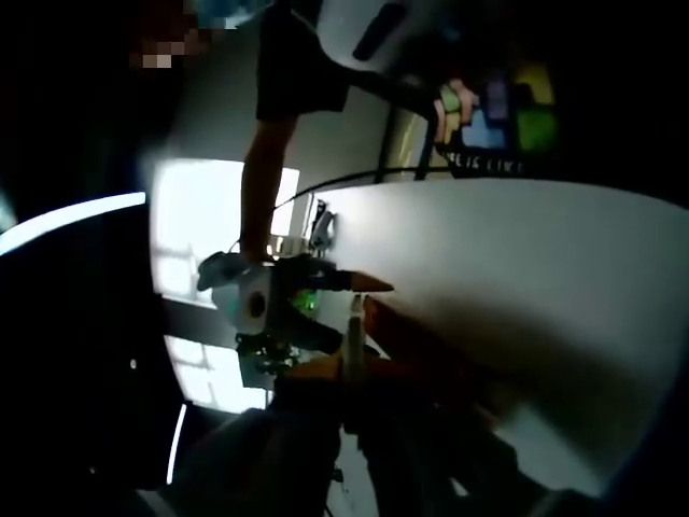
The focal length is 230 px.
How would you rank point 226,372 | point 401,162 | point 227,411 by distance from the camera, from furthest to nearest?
point 227,411, point 226,372, point 401,162

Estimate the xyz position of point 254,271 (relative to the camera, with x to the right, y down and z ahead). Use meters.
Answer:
(-0.096, 0.018, 0.207)

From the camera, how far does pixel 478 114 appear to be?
0.161 m

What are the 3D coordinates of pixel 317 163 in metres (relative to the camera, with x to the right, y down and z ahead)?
(-0.360, -0.928, 2.168)

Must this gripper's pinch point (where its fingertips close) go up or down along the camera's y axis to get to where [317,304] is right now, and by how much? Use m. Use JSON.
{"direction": "down", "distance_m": 0.130}

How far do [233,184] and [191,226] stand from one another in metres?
0.677

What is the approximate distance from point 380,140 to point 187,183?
2152 mm

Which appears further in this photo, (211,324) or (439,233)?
(211,324)

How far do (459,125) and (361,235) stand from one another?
0.907 ft

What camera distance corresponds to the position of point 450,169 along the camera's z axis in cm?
24.6

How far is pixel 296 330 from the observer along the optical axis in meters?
0.236

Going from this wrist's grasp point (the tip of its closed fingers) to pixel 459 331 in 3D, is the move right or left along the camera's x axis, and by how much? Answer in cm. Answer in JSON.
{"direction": "right", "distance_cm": 9.0}

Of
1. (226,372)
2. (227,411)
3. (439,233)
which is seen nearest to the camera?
(439,233)

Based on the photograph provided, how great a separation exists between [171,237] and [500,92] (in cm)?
283.4

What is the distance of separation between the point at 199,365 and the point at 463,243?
11.773 feet

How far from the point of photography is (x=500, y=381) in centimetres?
10.9

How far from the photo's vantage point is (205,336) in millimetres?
2304

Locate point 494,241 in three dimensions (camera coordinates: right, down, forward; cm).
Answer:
(10.4, -0.9, 14.1)

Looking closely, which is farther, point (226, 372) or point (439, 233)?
point (226, 372)

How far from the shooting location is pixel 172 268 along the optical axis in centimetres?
203.7

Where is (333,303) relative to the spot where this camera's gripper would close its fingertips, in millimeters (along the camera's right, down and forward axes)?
(-46, 77, 446)

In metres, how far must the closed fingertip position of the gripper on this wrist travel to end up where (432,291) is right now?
0.114

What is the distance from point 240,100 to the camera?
1731 millimetres

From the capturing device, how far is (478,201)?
160 mm

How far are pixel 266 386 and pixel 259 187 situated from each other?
289.0 cm

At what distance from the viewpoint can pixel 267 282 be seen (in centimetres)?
21.5

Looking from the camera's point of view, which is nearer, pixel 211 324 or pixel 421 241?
pixel 421 241
